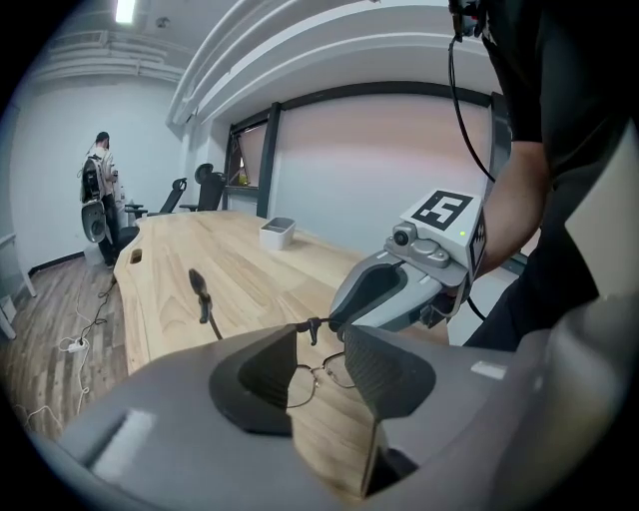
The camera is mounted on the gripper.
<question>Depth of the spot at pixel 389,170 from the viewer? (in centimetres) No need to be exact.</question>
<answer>Its depth is about 84 cm.</answer>
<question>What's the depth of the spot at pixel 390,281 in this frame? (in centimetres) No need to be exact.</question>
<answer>Estimated at 17 cm.</answer>
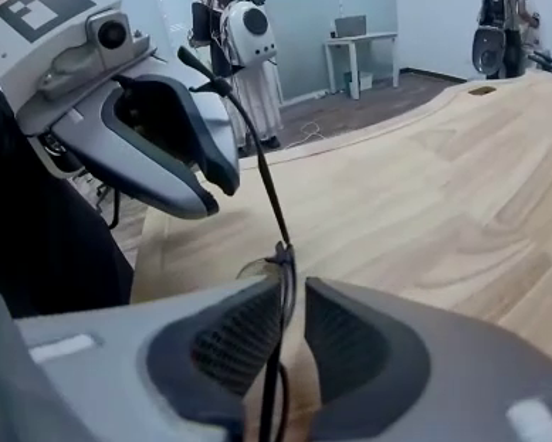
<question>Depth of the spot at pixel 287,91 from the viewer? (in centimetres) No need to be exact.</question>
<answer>Its depth is about 254 cm.</answer>
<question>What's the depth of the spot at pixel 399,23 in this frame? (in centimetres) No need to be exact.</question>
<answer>Estimated at 222 cm.</answer>
